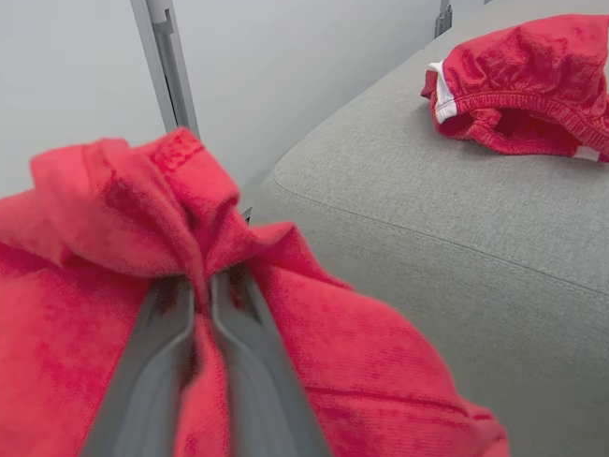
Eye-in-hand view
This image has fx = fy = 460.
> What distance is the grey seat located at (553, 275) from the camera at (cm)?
Roughly 39.6 centimeters.
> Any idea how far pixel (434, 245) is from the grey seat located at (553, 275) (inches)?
Roughly 3.6 inches.
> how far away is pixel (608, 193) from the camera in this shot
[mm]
Roughly 429 millimeters.
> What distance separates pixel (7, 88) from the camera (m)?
Roughly 0.467 meters.
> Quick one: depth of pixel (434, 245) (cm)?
Roughly 44.1 centimeters.
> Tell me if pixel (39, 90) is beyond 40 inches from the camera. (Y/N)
N.
